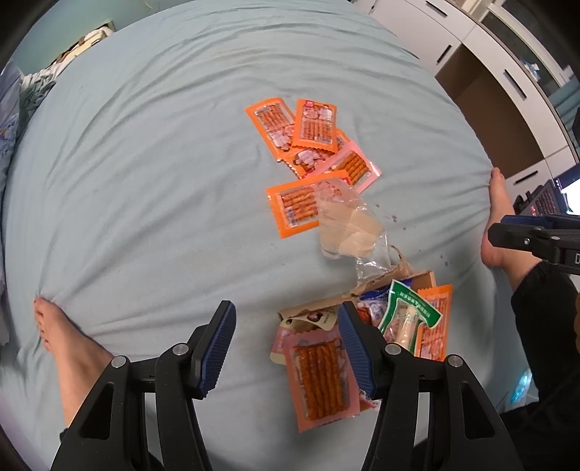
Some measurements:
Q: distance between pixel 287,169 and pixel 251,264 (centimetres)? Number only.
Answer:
12.8
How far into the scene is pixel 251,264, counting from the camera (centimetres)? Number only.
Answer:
25.1
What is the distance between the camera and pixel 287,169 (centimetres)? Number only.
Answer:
27.4
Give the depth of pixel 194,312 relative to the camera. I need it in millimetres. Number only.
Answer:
234
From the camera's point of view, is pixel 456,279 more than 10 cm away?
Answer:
yes
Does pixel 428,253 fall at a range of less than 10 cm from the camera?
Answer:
no
